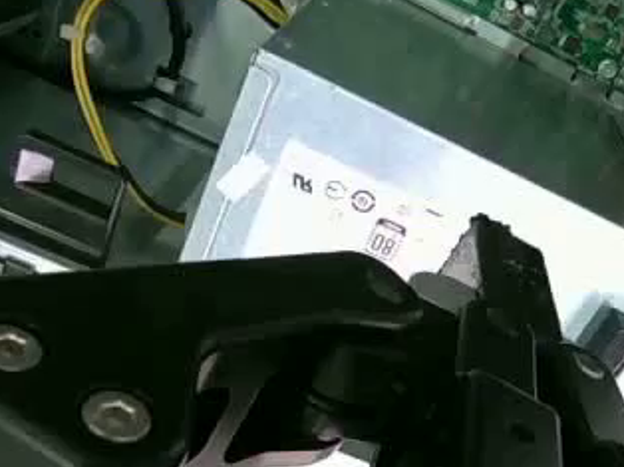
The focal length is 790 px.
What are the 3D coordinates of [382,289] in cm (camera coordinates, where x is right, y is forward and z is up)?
(1.1, 11.9, -0.8)

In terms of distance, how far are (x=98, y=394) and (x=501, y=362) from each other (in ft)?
0.180

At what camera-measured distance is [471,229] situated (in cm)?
16.0

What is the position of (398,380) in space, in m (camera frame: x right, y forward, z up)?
(0.013, 0.113, -0.021)

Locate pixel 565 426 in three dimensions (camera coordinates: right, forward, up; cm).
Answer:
(3.7, 10.9, -2.8)

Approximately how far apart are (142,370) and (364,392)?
0.038m

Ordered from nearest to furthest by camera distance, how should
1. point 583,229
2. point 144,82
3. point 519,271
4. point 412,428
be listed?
point 412,428 < point 519,271 < point 583,229 < point 144,82

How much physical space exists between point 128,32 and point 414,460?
0.308 metres

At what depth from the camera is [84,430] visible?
0.248ft

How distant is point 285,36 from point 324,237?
0.056 meters

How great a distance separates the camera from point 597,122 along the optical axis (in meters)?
0.303

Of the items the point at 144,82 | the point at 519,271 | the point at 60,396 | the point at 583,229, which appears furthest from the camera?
the point at 144,82

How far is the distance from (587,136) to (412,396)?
19.5cm

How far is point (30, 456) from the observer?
74mm

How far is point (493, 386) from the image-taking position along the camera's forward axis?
9.8 centimetres

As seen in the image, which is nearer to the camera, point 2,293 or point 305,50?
point 2,293

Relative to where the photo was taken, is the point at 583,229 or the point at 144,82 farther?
the point at 144,82

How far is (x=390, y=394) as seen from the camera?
11.3 cm

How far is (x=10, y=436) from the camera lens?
0.074m

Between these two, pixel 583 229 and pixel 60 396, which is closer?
pixel 60 396

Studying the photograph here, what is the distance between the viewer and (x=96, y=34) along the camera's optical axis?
37.6 centimetres

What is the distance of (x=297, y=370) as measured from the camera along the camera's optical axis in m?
0.111
